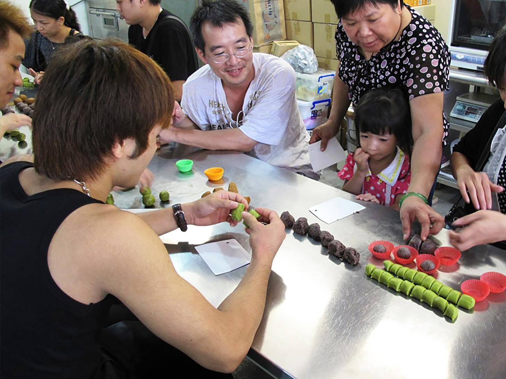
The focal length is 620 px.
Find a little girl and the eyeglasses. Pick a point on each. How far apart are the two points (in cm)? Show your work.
Little girl: pixel (380, 149), depth ≈ 204.6 cm
Eyeglasses: pixel (228, 55), depth ≈ 210.2 cm
Gap in the image plane ≈ 60.1 cm
Depth gap = 210.2 − 204.6 = 5.6 cm
Distance = √(gap in the image plane² + depth gap²) = √(60.1² + 5.6²) = 60.4 cm
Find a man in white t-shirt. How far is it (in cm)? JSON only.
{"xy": [239, 94], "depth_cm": 227.1}
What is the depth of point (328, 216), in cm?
174.9
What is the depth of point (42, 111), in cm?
129.1
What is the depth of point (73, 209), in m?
1.262
